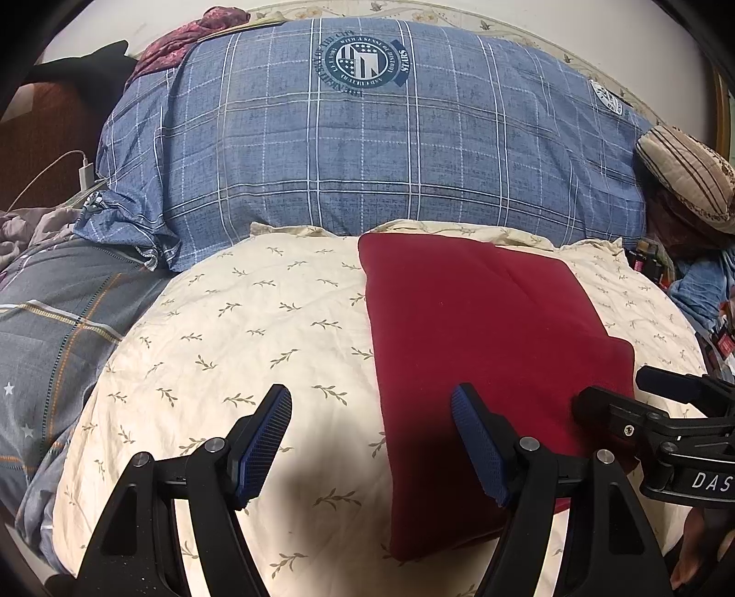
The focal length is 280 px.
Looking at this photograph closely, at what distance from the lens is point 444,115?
36.5 cm

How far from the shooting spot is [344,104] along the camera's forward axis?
35.1 centimetres

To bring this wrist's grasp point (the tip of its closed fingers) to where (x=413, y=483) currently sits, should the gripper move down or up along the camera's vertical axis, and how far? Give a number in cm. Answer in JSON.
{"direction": "down", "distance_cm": 4.6}

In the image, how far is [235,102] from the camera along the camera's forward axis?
32.9 cm

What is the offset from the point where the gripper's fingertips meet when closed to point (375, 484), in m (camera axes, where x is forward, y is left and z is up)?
(0.014, -0.003, -0.066)

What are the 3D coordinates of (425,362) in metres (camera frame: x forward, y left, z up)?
(0.152, -0.031, -0.027)

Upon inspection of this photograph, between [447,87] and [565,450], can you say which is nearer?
[565,450]

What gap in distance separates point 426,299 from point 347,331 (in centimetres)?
8.7

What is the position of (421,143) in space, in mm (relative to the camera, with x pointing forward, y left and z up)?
(382, -80, 265)

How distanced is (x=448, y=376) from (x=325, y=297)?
180 mm

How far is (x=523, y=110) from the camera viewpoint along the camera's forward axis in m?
0.353

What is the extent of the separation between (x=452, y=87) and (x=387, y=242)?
345mm

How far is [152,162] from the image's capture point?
12.42 inches

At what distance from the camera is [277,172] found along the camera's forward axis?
37.6 cm

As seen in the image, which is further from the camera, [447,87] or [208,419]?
[447,87]

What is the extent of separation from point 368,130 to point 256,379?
1.252 ft

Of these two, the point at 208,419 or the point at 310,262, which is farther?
the point at 310,262

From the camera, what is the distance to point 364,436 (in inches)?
6.63

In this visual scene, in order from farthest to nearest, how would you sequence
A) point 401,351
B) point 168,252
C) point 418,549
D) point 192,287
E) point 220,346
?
1. point 168,252
2. point 192,287
3. point 220,346
4. point 401,351
5. point 418,549

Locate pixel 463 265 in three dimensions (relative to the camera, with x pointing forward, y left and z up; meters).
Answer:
(0.221, -0.077, 0.039)

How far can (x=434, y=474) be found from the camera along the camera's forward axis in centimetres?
11.5

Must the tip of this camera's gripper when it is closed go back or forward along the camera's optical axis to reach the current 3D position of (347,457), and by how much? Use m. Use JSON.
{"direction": "forward", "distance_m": 0.028}

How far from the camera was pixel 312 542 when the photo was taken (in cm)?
11.8

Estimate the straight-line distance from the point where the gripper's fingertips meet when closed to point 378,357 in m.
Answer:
0.035

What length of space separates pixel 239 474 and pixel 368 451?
0.364 ft

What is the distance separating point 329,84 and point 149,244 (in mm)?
384

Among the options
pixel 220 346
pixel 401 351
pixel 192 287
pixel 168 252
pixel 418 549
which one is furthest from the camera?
pixel 168 252
